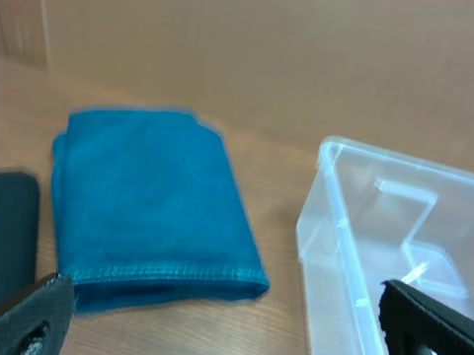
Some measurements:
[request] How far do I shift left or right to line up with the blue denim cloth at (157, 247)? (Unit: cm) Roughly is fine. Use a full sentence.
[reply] Measured left/right from the fingertips, the blue denim cloth at (157, 247) sits 7 centimeters left.
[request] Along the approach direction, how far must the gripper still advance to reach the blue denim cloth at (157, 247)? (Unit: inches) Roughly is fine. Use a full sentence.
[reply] Only counting the approach direction, the blue denim cloth at (157, 247) is forward of the fingertip plane by 7 inches.
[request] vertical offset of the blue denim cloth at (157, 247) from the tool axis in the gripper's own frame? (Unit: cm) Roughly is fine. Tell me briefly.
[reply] You'd move 13 centimeters down.
